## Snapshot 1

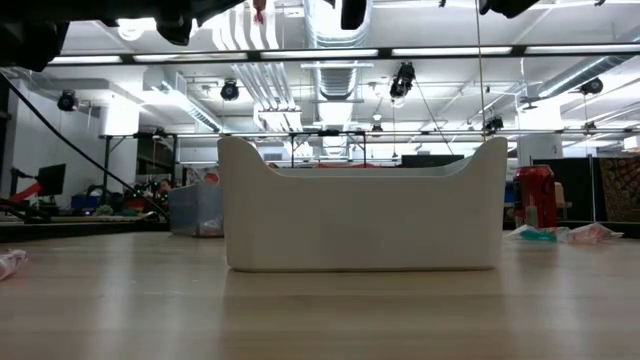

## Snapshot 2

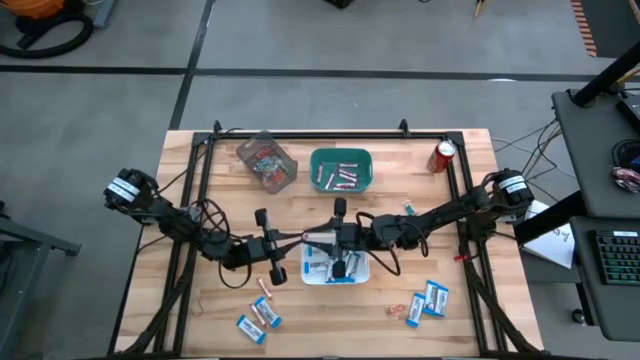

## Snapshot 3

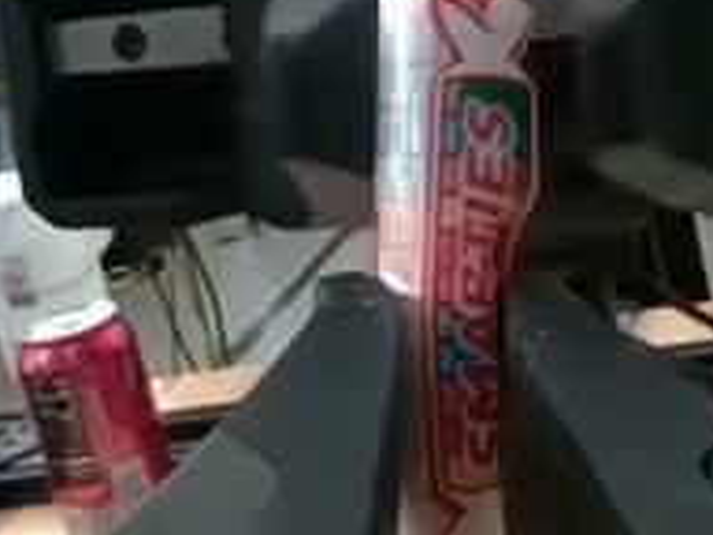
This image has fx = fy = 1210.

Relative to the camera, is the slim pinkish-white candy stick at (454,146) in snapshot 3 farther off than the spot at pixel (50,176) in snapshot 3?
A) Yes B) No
B) No
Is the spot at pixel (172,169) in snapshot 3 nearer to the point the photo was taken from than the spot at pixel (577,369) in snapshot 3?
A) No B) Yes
A) No
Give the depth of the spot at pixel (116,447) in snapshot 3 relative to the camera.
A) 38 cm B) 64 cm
B) 64 cm
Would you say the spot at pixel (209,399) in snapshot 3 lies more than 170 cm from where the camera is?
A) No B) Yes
A) No
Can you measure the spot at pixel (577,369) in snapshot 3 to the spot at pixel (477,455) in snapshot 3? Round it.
2 cm.
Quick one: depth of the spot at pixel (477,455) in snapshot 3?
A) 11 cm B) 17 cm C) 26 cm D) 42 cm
A) 11 cm
